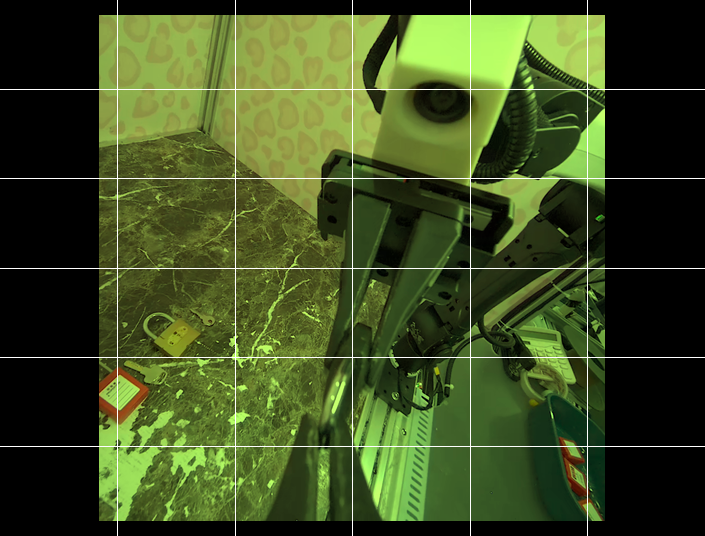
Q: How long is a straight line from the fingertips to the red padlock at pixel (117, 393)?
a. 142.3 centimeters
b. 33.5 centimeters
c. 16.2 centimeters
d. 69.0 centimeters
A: b.
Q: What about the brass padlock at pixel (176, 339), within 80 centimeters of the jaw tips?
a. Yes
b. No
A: a.
